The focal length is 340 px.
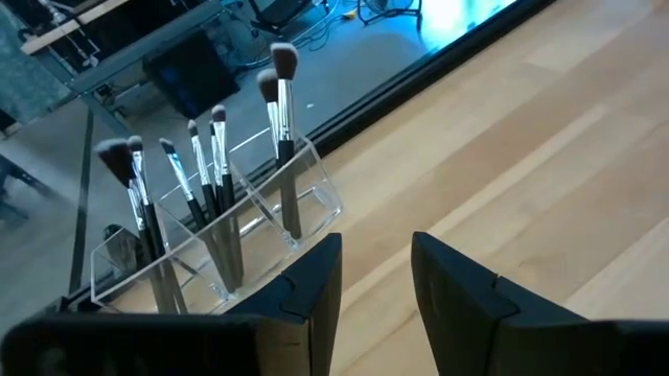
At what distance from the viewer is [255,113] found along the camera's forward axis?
2.314m

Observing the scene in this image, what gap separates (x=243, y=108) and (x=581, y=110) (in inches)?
93.54

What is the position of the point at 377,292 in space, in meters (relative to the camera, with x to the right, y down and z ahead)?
(0.029, 0.073, 0.243)

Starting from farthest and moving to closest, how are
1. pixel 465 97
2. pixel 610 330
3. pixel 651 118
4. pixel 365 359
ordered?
pixel 465 97, pixel 651 118, pixel 365 359, pixel 610 330

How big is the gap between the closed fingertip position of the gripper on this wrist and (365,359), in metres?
0.140

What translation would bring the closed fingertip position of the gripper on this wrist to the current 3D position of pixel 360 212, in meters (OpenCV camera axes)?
(0.009, 0.000, 0.187)

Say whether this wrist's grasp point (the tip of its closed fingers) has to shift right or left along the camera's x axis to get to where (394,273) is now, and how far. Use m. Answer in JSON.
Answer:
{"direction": "right", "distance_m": 0.032}

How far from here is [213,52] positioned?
246.5 cm

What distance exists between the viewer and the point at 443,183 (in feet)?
0.939

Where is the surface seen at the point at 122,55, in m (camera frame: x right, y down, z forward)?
(-1.514, -0.954, 2.361)

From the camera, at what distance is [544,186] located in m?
0.252

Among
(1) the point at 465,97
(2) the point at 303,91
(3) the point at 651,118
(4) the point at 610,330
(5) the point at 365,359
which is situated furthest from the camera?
(2) the point at 303,91

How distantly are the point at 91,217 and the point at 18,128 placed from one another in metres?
2.983

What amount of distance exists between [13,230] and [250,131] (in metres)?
1.959

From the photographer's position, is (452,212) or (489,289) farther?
(452,212)

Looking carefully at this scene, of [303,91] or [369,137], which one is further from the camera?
[303,91]

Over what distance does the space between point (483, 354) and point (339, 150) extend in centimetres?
30.8

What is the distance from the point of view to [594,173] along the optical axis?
245mm

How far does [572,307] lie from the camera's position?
0.196 meters

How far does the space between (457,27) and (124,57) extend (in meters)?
2.282

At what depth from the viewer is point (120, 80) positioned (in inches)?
105.96

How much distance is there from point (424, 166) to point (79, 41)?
9.412ft

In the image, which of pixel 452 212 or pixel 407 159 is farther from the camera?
pixel 407 159

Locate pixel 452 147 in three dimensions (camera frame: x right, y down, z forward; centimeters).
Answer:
(10.4, -4.0, 30.9)

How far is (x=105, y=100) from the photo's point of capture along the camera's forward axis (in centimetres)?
267.5

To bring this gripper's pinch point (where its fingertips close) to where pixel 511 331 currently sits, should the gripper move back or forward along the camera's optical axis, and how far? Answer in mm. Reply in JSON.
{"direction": "back", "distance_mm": 54}

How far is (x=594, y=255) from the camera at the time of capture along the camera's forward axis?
20.9 centimetres
